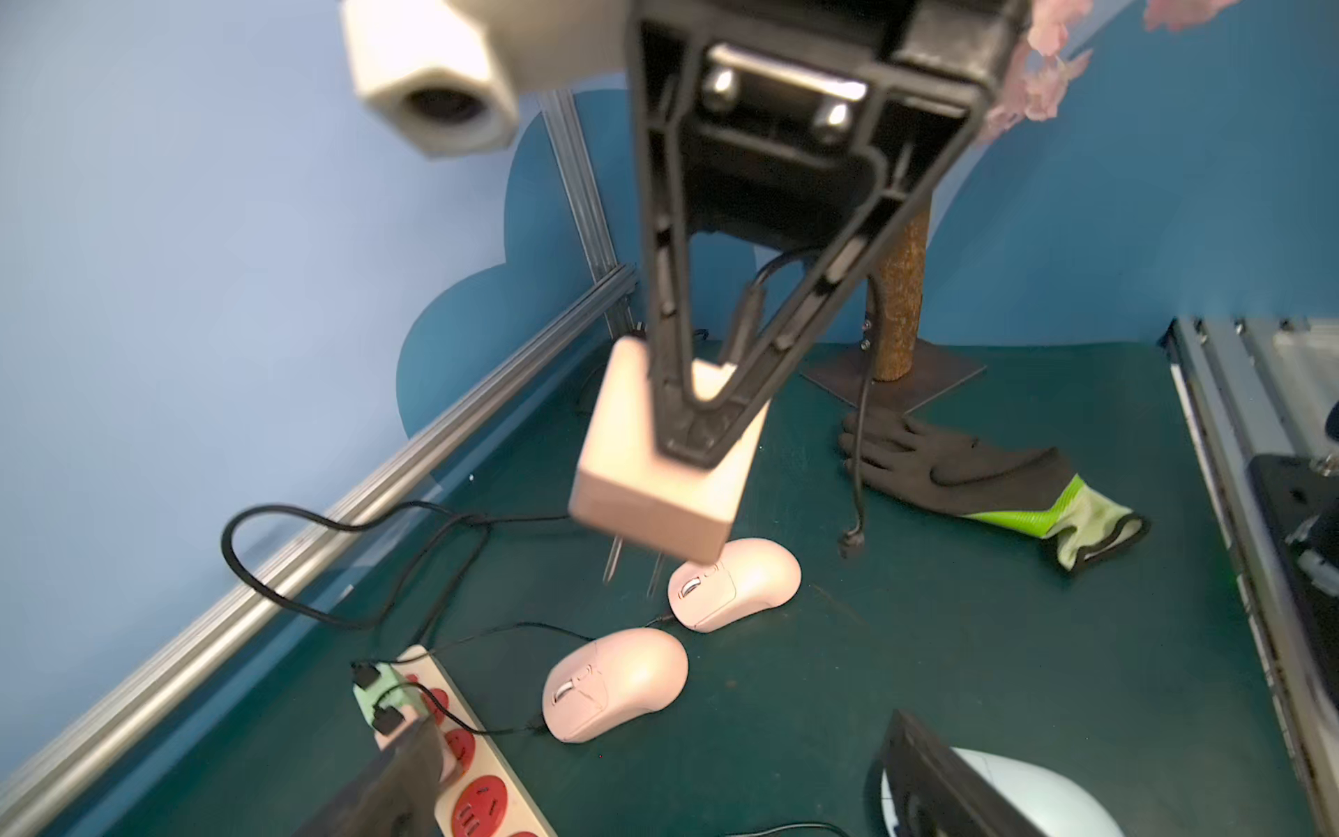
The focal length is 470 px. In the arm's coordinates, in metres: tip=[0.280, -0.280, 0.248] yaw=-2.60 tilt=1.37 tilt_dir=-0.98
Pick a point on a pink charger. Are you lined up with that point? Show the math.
Pink charger: pixel (652, 492)
Going straight down, the gripper lands: below the picture
Error right in the picture ≈ 0.003 m
Error up in the picture ≈ 0.039 m
Picture right, in the arm's axes = (cos(yaw), sin(yaw)) = (cos(-2.60), sin(-2.60)) = (-0.857, -0.516)
Picture up, in the arm's axes = (-sin(yaw), cos(yaw)) = (0.516, -0.857)
Move = error right × picture right + error up × picture up = 0.003 × (-0.857, -0.516) + 0.039 × (0.516, -0.857) = (0.018, -0.035) m
New position = tip + move = (0.280, -0.280) + (0.018, -0.035) = (0.298, -0.315) m
Length of the move = √(0.018² + (-0.035)²) = 0.039 m
Lined up (within 0.02 m)? 0.039 ≥ 0.02, so no
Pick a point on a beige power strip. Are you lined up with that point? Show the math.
Beige power strip: pixel (464, 791)
Going straight down, the gripper lands: below the picture
Error right in the picture ≈ -0.173 m
Error up in the picture ≈ 0.063 m
Picture right, in the arm's axes = (cos(yaw), sin(yaw)) = (cos(-2.60), sin(-2.60)) = (-0.857, -0.516)
Picture up, in the arm's axes = (-sin(yaw), cos(yaw)) = (0.516, -0.857)
Move = error right × picture right + error up × picture up = -0.173 × (-0.857, -0.516) + 0.063 × (0.516, -0.857) = (0.181, 0.035) m
New position = tip + move = (0.280, -0.280) + (0.181, 0.035) = (0.461, -0.245) m
Length of the move = √(0.181² + 0.035²) = 0.184 m
Lined up (within 0.02 m)? 0.184 ≥ 0.02, so no
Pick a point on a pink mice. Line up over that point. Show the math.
Pink mice: pixel (616, 681)
Going straight down, the gripper lands: below the picture
Error right in the picture ≈ -0.077 m
Error up in the picture ≈ 0.114 m
Picture right, in the arm's axes = (cos(yaw), sin(yaw)) = (cos(-2.60), sin(-2.60)) = (-0.857, -0.516)
Picture up, in the arm's axes = (-sin(yaw), cos(yaw)) = (0.516, -0.857)
Move = error right × picture right + error up × picture up = -0.077 × (-0.857, -0.516) + 0.114 × (0.516, -0.857) = (0.125, -0.058) m
New position = tip + move = (0.280, -0.280) + (0.125, -0.058) = (0.405, -0.338) m
Length of the move = √(0.125² + (-0.058)²) = 0.138 m
Already lined up (within 0.02 m)? 0.138 ≥ 0.02, so no
